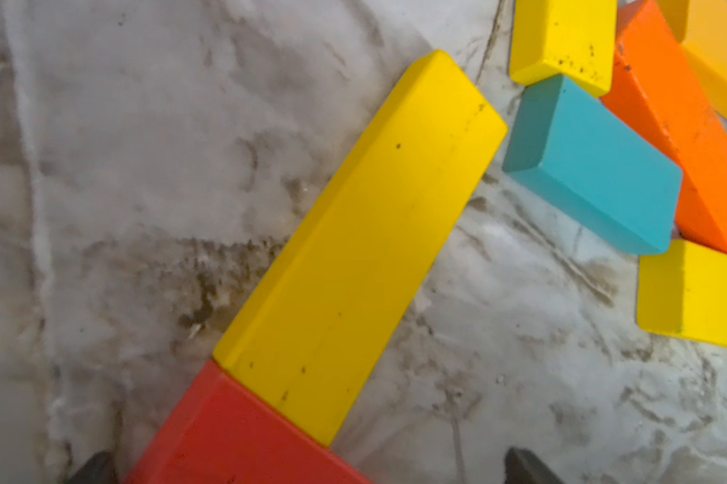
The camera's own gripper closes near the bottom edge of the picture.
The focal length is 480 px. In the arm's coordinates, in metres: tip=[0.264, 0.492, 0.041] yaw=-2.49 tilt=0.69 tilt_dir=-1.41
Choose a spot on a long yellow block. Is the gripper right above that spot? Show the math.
Long yellow block: at (361, 241)
Where the gripper would land: (309, 469)
Offset right in the picture ≈ 0.013 m
Offset up in the picture ≈ 0.044 m
Picture right, in the arm's axes = (cos(yaw), sin(yaw)) = (cos(-2.49), sin(-2.49)) = (-0.795, -0.606)
Picture up, in the arm's axes = (-sin(yaw), cos(yaw)) = (0.606, -0.795)
Move = offset right × picture right + offset up × picture up = 0.013 × (-0.795, -0.606) + 0.044 × (0.606, -0.795) = (0.016, -0.043) m
Target = tip + move = (0.264, 0.492) + (0.016, -0.043) = (0.280, 0.449) m
Distance to move = √(0.016² + (-0.043)²) = 0.046 m
Lined up (within 0.02 m)? 0.046 ≥ 0.02, so no
